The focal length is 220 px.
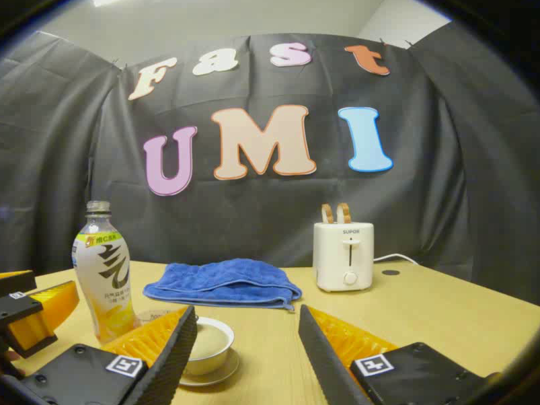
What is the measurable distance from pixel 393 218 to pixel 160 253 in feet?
2.534

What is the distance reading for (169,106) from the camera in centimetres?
70.4

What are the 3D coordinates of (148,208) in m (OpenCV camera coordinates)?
(-0.421, 0.017, 0.667)

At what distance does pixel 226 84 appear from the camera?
67.2 cm

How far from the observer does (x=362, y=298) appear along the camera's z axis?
31.7cm

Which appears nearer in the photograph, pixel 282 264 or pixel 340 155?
pixel 340 155

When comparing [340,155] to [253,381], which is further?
[340,155]

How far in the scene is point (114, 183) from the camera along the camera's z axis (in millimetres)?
652

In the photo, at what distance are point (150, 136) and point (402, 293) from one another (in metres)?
0.931

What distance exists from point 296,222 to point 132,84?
0.987 metres

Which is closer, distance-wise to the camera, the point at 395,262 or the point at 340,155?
the point at 395,262

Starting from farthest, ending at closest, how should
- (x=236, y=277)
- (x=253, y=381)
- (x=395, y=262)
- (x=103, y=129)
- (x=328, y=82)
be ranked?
(x=103, y=129)
(x=328, y=82)
(x=395, y=262)
(x=236, y=277)
(x=253, y=381)

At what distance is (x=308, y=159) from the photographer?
25.07 inches

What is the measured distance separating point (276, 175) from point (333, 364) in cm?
62.3

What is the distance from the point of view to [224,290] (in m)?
0.370

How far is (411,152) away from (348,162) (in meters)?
0.206

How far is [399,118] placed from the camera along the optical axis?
1.696 ft

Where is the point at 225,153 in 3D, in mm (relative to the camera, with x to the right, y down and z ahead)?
(-147, -192, 703)

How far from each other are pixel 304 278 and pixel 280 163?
393mm

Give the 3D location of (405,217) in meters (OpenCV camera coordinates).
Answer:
(0.402, 0.039, 0.547)

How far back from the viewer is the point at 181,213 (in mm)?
699

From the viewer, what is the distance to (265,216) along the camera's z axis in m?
0.684

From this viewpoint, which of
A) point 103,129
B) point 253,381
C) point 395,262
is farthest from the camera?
point 103,129
